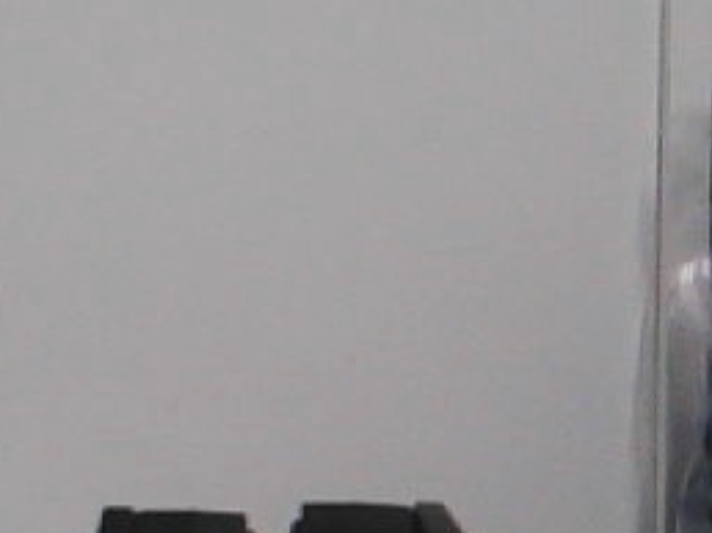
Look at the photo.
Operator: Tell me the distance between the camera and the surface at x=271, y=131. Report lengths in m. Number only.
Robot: 0.795
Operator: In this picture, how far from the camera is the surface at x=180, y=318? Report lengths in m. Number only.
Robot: 0.793
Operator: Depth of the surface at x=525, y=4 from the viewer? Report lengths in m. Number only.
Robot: 0.804
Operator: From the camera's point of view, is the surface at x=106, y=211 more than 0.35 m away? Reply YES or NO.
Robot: YES
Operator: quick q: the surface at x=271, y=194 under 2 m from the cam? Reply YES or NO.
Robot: YES
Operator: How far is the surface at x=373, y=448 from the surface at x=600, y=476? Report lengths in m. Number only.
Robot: 0.132
